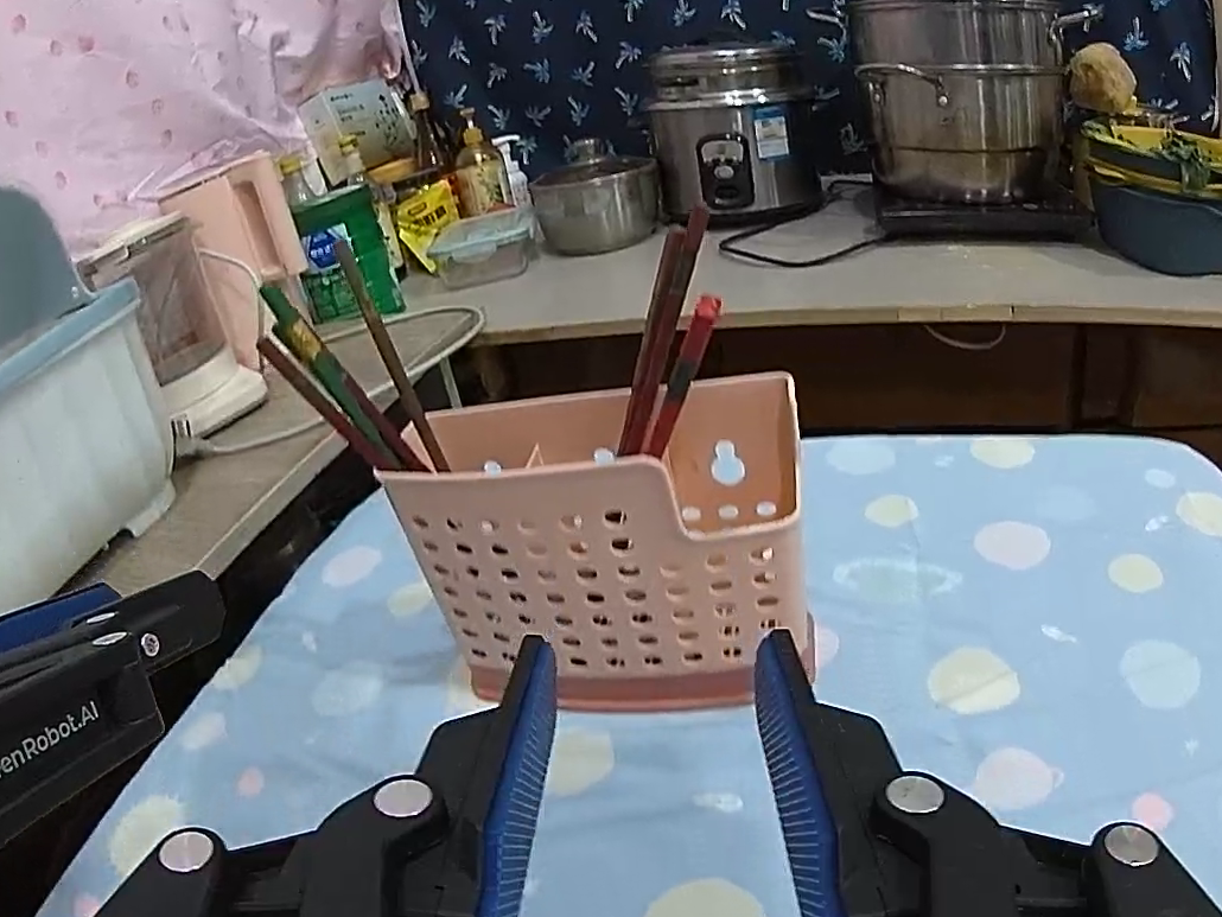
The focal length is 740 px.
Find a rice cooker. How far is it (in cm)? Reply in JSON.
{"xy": [734, 138], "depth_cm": 90.7}
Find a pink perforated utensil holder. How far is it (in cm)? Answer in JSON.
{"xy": [613, 558], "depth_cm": 31.3}
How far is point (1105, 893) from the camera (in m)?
0.055
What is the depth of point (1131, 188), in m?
0.641
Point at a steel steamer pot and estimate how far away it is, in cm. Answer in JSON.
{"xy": [958, 71], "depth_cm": 70.0}
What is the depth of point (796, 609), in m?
0.330
